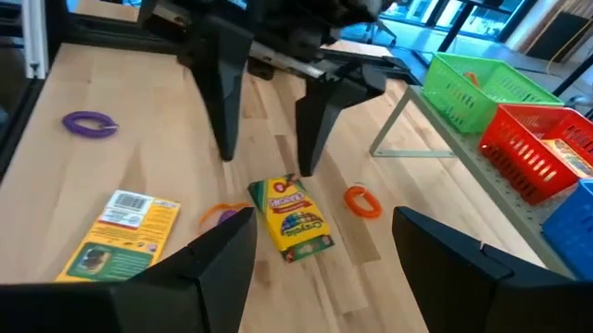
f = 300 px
Operator: L/R offset to the yellow-and-green crayon box at pixel 293,217 from the tips?
Robot: 0.9 in left
Operator: How far am I from the orange coil at pixel 357,191, measured at the fingertips?
Robot: 13.2 in
Operator: Tell the distance of the fingers tips to the red basket at pixel 544,126.
Robot: 15.9 in
Operator: Estimate how far from the lens the yellow-and-green crayon box at pixel 293,217 is.
Robot: 14.5 in
